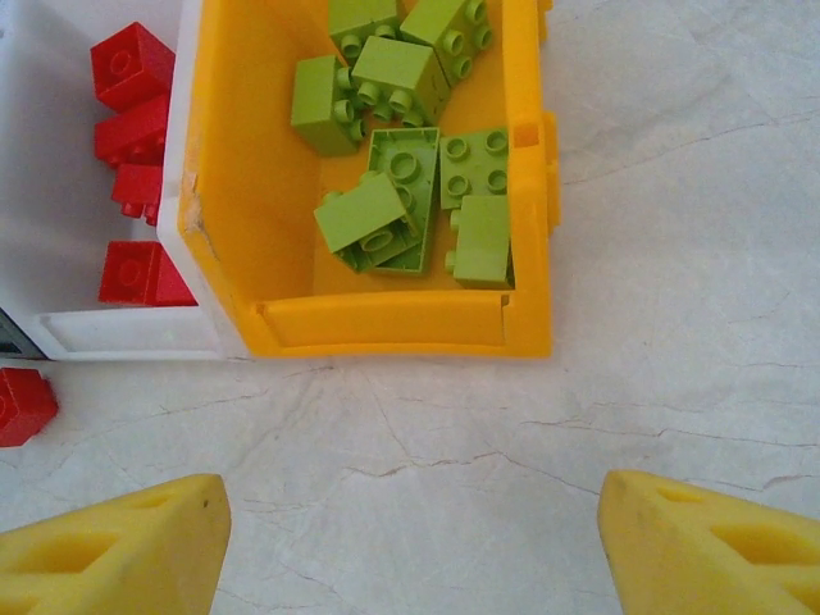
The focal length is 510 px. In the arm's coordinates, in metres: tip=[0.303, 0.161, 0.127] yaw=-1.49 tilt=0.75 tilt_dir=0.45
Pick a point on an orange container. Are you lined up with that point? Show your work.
Orange container: at (386, 322)
Going straight down, the gripper lands at: (504, 458)
Gap right in the picture ~ -0.033 m
Gap up in the picture ~ 0.050 m
Picture right, in the arm's axes = (cos(yaw), sin(yaw)) = (cos(-1.49), sin(-1.49)) = (0.081, -0.997)
Picture up, in the arm's axes = (-sin(yaw), cos(yaw)) = (0.997, 0.081)
Move = gap right * picture right + gap up * picture up = -0.033 * (0.081, -0.997) + 0.050 * (0.997, 0.081) = (0.047, 0.037) m
Goal = tip + move = (0.303, 0.161) + (0.047, 0.037) = (0.350, 0.198) m
Distance to move = sqrt(0.047**2 + 0.037**2) = 0.060 m
Lined up (within 0.02 m)? 0.060 >= 0.02, so no
